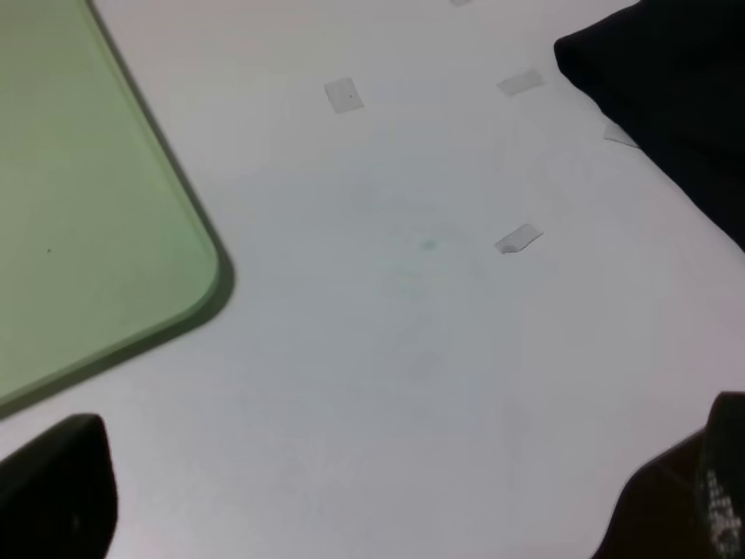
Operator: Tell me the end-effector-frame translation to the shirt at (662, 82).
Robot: right: 18.1 cm, up: 1.6 cm, forward: 36.9 cm
